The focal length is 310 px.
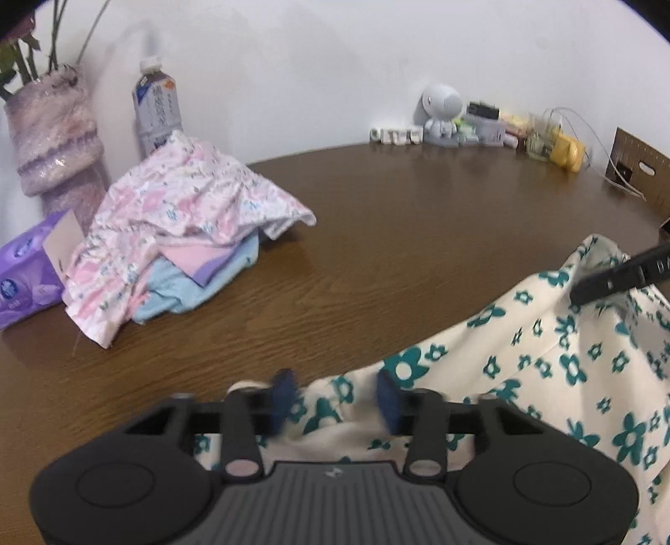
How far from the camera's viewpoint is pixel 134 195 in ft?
0.85

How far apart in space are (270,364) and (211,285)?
85mm

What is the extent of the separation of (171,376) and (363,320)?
134mm

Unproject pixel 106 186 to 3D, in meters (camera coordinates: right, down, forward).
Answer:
(-0.347, -0.176, 0.354)

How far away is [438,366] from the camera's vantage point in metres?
0.17

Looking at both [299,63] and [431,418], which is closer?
[431,418]

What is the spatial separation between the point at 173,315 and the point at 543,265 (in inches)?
13.29

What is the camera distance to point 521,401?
0.492 ft

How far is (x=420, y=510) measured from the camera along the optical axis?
1.85 inches

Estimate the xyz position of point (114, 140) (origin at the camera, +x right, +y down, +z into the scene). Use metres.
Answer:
(-0.333, -0.246, 0.336)

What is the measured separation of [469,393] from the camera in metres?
0.16

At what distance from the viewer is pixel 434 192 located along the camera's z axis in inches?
14.69

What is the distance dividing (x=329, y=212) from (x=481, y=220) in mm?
173

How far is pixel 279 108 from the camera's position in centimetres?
44.5

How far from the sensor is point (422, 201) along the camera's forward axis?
0.35 meters

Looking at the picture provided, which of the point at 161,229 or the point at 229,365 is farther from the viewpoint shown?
the point at 161,229

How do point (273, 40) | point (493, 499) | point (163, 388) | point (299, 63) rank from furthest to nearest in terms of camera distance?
point (299, 63) > point (273, 40) > point (163, 388) > point (493, 499)

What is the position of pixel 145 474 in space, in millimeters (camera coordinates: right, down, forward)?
(-41, 37, 50)

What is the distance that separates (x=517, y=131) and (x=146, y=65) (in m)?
0.79

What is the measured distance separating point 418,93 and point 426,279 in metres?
0.53

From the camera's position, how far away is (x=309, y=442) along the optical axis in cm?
13.1

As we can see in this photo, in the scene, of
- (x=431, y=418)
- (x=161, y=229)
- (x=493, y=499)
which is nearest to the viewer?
(x=493, y=499)

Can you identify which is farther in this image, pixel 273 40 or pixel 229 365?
pixel 273 40
